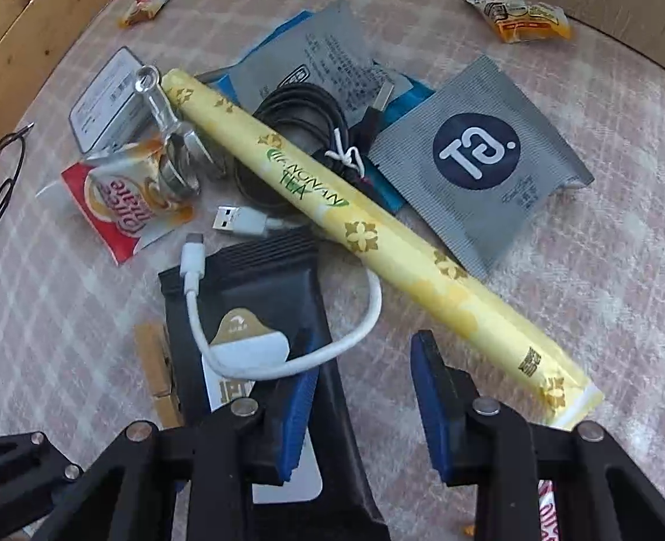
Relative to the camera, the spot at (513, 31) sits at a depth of 146mm.
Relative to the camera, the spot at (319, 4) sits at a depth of 190mm.
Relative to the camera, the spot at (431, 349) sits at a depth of 106mm.
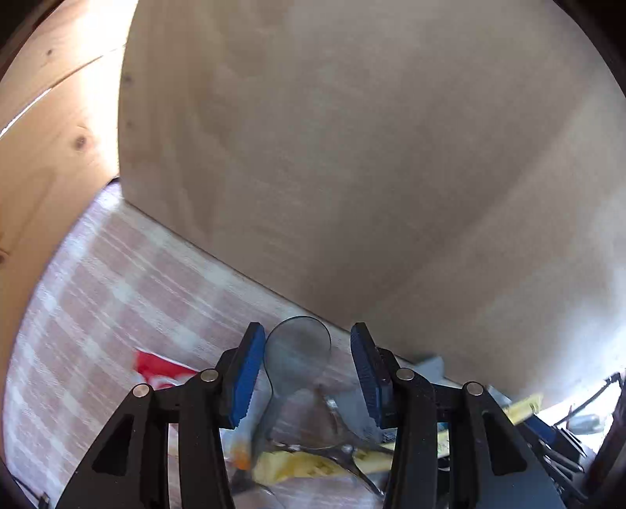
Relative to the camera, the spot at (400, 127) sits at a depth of 67mm.
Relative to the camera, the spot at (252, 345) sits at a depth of 93mm.
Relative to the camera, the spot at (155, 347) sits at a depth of 99mm.
